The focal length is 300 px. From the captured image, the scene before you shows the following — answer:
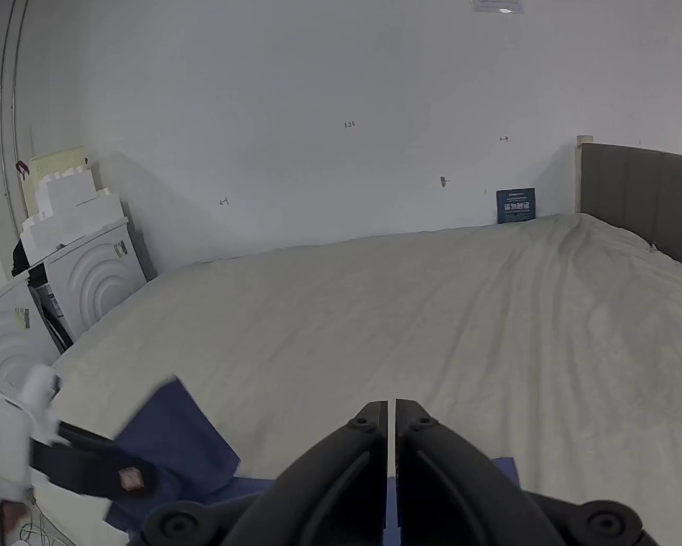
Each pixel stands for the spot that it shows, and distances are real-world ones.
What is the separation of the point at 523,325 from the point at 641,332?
9.16 inches

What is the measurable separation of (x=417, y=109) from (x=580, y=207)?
2.580 feet

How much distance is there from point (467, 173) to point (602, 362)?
37.02 inches

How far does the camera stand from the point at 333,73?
103.0cm

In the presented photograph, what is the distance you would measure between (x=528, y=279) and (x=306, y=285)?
584mm

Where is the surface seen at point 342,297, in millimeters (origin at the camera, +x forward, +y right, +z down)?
(737, 2, 59)

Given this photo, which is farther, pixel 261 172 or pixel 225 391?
pixel 261 172

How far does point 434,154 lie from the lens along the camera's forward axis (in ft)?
3.564

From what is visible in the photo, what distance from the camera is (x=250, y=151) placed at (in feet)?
3.997

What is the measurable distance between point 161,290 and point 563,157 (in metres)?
1.774

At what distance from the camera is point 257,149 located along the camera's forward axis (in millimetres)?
1210

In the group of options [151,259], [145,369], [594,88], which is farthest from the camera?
[151,259]

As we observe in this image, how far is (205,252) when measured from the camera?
4.780 feet

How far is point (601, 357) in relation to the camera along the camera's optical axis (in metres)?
0.335

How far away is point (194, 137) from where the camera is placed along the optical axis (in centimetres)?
123.5

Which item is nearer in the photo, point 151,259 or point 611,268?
point 611,268

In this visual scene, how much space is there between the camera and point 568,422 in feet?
0.895

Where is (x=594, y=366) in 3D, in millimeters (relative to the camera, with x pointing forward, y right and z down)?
(328, 379, 143)

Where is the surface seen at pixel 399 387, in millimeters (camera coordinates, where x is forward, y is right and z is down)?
(427, 85, 173)

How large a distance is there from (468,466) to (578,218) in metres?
1.164

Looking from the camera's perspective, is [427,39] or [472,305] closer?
[472,305]

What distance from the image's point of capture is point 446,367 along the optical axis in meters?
0.435

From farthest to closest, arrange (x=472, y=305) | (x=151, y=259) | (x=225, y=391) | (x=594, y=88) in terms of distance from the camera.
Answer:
(x=151, y=259) → (x=594, y=88) → (x=472, y=305) → (x=225, y=391)
